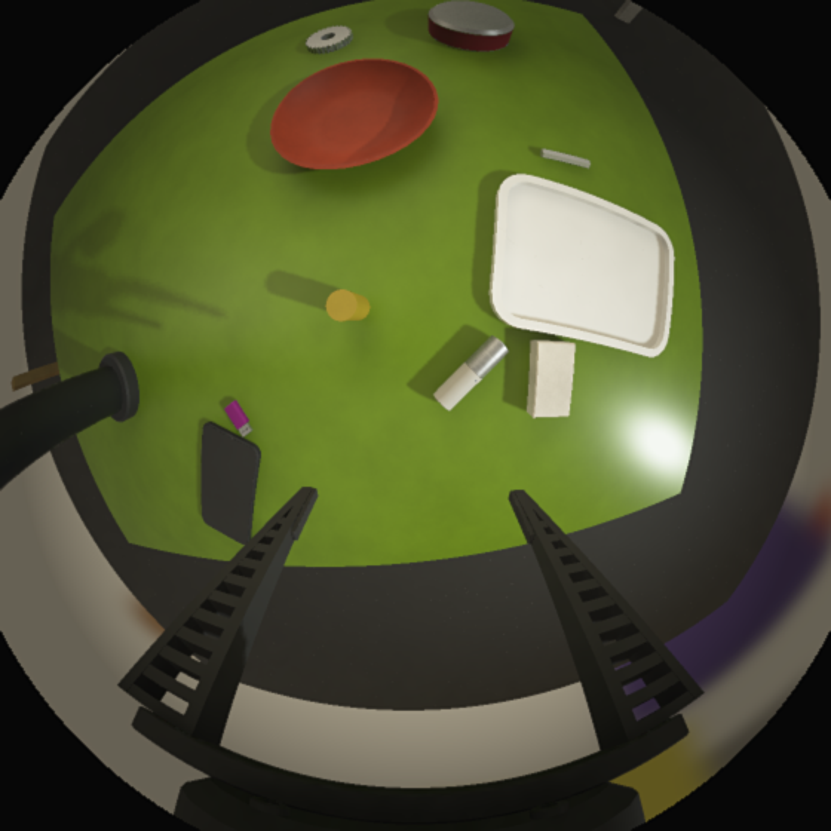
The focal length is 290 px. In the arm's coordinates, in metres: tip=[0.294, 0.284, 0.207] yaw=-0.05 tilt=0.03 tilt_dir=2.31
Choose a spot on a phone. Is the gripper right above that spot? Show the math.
Phone: at (229, 481)
Going straight down, the gripper lands at: (418, 397)
Gap right in the image ≈ -0.201 m
Gap up in the image ≈ -0.090 m
Image right, in the arm's axes = (cos(yaw), sin(yaw)) = (cos(-0.05), sin(-0.05)) = (0.999, -0.050)
Image up, in the arm's axes = (-sin(yaw), cos(yaw)) = (0.050, 0.999)
Move = gap right × image right + gap up × image up = -0.201 × (0.999, -0.050) + (-0.090) × (0.050, 0.999) = (-0.205, -0.080) m
Target = tip + move = (0.294, 0.284) + (-0.205, -0.080) = (0.089, 0.204) m
Length of the move = √((-0.205)² + (-0.080)²) = 0.220 m
Lined up (within 0.02 m)? 0.220 ≥ 0.02, so no
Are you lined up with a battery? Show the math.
Battery: at (471, 373)
Going straight down, the gripper lands at: (418, 397)
Gap right in the image ≈ 0.038 m
Gap up in the image ≈ 0.025 m
Image right, in the arm's axes = (cos(yaw), sin(yaw)) = (cos(-0.05), sin(-0.05)) = (0.999, -0.050)
Image up, in the arm's axes = (-sin(yaw), cos(yaw)) = (0.050, 0.999)
Move = gap right × image right + gap up × image up = 0.038 × (0.999, -0.050) + 0.025 × (0.050, 0.999) = (0.039, 0.023) m
Target = tip + move = (0.294, 0.284) + (0.039, 0.023) = (0.333, 0.307) m
Length of the move = √(0.039² + 0.023²) = 0.045 m
Lined up (within 0.02 m)? 0.045 ≥ 0.02, so no
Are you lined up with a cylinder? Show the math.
Cylinder: at (347, 306)
Going straight down, the gripper lands at: (418, 397)
Gap right in the image ≈ -0.045 m
Gap up in the image ≈ 0.072 m
Image right, in the arm's axes = (cos(yaw), sin(yaw)) = (cos(-0.05), sin(-0.05)) = (0.999, -0.050)
Image up, in the arm's axes = (-sin(yaw), cos(yaw)) = (0.050, 0.999)
Move = gap right × image right + gap up × image up = -0.045 × (0.999, -0.050) + 0.072 × (0.050, 0.999) = (-0.041, 0.074) m
Target = tip + move = (0.294, 0.284) + (-0.041, 0.074) = (0.253, 0.358) m
Length of the move = √((-0.041)² + 0.074²) = 0.085 m
Lined up (within 0.02 m)? 0.085 ≥ 0.02, so no
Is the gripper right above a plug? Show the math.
Plug: at (238, 417)
Going straight down, the gripper lands at: (418, 397)
Gap right in the image ≈ -0.168 m
Gap up in the image ≈ -0.017 m
Image right, in the arm's axes = (cos(yaw), sin(yaw)) = (cos(-0.05), sin(-0.05)) = (0.999, -0.050)
Image up, in the arm's axes = (-sin(yaw), cos(yaw)) = (0.050, 0.999)
Move = gap right × image right + gap up × image up = -0.168 × (0.999, -0.050) + (-0.017) × (0.050, 0.999) = (-0.169, -0.009) m
Target = tip + move = (0.294, 0.284) + (-0.169, -0.009) = (0.125, 0.275) m
Length of the move = √((-0.169)² + (-0.009)²) = 0.169 m
Lined up (within 0.02 m)? 0.169 ≥ 0.02, so no
